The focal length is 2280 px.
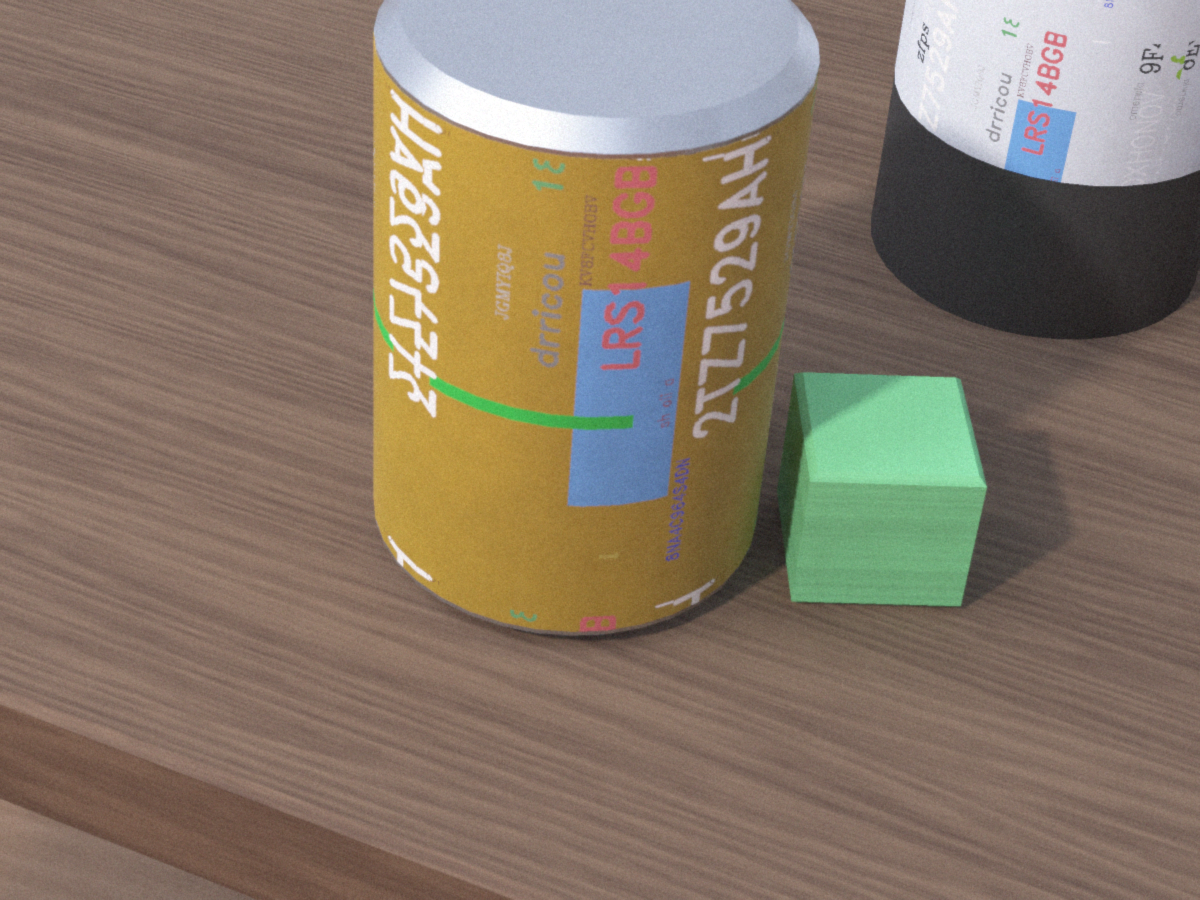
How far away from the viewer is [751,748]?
1.311 feet

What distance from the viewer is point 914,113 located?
1.619ft

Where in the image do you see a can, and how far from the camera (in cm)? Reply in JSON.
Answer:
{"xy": [580, 295], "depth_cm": 36.6}

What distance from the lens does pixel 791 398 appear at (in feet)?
1.43

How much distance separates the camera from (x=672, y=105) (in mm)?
354

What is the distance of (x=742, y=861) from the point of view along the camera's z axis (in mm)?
379

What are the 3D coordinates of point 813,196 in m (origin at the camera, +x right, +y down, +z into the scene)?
(0.051, -0.060, 0.541)

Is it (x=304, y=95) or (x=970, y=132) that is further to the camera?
(x=304, y=95)

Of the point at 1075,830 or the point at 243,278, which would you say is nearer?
the point at 1075,830

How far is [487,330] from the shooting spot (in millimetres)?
374

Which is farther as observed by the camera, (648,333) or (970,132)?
(970,132)

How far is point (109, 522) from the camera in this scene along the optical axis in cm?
43.5

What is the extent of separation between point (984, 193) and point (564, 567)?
0.14 metres

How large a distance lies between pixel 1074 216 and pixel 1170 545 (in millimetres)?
76

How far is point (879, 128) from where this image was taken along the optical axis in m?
0.57

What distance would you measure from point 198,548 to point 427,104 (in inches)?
4.53

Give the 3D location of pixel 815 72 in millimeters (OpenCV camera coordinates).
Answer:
(35, -62, 372)

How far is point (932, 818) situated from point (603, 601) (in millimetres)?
69
